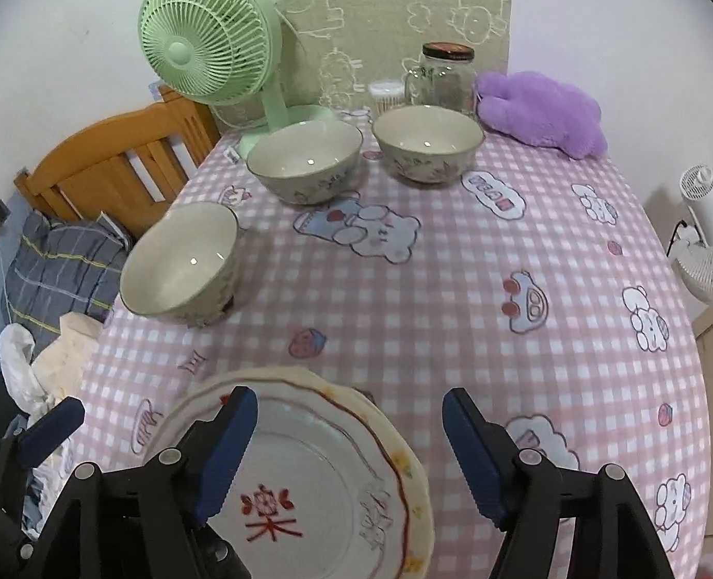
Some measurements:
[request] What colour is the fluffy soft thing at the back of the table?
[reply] The fluffy soft thing is purple.
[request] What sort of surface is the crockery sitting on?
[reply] A table with a checked, cartoon-print tablecloth
[request] Along the camera's depth axis, how much farther is the spot at pixel x=147, y=115 than the spot at pixel x=390, y=95? In centimeters, please. Number only.
[reply] 10
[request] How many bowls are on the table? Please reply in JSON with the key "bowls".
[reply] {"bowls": 3}
[request] Calculate the distance from the cream plate at x=415, y=477 to the cotton swab tub at x=385, y=93. In centimeters, please. Number only.
[reply] 45
[request] depth from camera for the pink checked cloth at x=454, y=292
In centimeters, please. Number only.
[reply] 28
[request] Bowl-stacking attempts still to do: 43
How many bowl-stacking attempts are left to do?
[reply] 43 attempts
